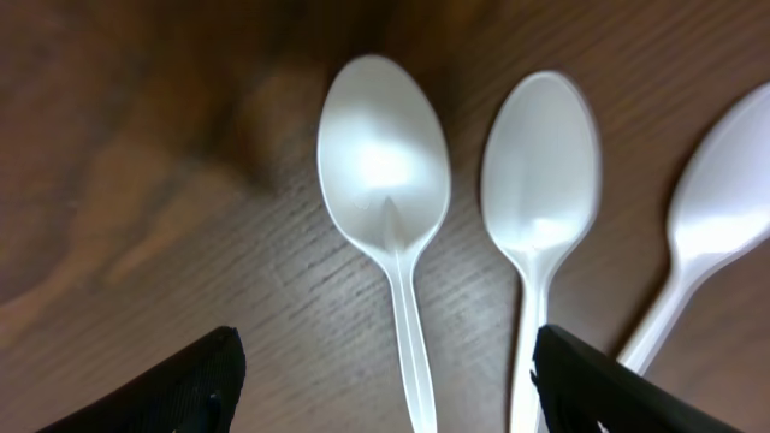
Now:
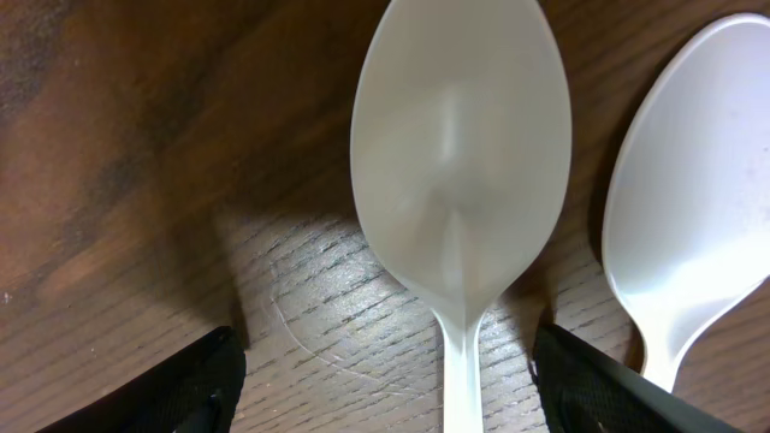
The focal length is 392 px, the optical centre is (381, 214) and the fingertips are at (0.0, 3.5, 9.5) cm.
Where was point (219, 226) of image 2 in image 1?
[233, 219]
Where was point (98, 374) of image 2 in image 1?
[146, 337]
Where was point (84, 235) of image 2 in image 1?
[140, 233]
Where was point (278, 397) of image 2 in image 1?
[278, 343]
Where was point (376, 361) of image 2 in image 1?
[347, 308]
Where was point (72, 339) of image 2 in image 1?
[128, 311]
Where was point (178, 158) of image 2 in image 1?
[206, 174]
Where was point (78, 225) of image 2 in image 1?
[136, 226]
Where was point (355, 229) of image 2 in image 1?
[325, 215]
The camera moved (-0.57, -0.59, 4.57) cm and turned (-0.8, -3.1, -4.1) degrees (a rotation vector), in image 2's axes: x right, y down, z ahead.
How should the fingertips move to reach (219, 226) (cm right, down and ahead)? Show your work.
Match in image 1: (233, 219)
Lens distortion: small
With the camera's turn undone = (233, 219) rotated by (0.8, 3.1, 4.1) degrees = (257, 204)
Disparity in x = 257 − 219 = 38 px
Pixels from centre = 257 − 381 = -124 px
Depth = (focal length × move right − pixels from centre × move ahead) ÷ disparity = (392 × (-0.57) − (-124) × 4.57) ÷ 38 = (-223.44 − (-566.68)) ÷ 38 = 343.24 ÷ 38 = 9.0 cm
Right of the camera = (x − centre x) × depth ÷ focal length = (219 − 381) × 9.0 ÷ 392 = -3.7 cm
Down from the camera = (y − centre y) × depth ÷ focal length = (226 − 214) × 9.0 ÷ 392 = 0.3 cm
Offset = (right, down, depth) − fingertips = (-3.7, 0.3, 9.0) − (0.0, 3.5, 9.5) = (-3.7, -3.2, -0.5) cm
If I closed now, would that point be between the fingertips? no
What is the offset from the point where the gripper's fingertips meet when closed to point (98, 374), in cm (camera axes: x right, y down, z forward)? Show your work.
Match in image 1: (146, 337)
Lens distortion: small
With the camera's turn undone = (146, 337) rotated by (0.8, 3.1, 4.1) degrees = (167, 312)
Disparity in x = 167 − 98 = 69 px
Pixels from centre = 167 − 381 = -214 px
Depth = (focal length × move right − pixels from centre × move ahead) ÷ disparity = (392 × (-0.57) − (-214) × 4.57) ÷ 69 = (-223.44 − (-977.98)) ÷ 69 = 754.54 ÷ 69 = 10.9 cm
Right of the camera = (x − centre x) × depth ÷ focal length = (98 − 381) × 10.9 ÷ 392 = -7.9 cm
Down from the camera = (y − centre y) × depth ÷ focal length = (374 − 214) × 10.9 ÷ 392 = 4.4 cm
Offset = (right, down, depth) − fingertips = (-7.9, 4.4, 10.9) − (0.0, 3.5, 9.5) = (-7.9, 0.9, 1.4) cm
If I closed now, would that point be between the fingertips? no
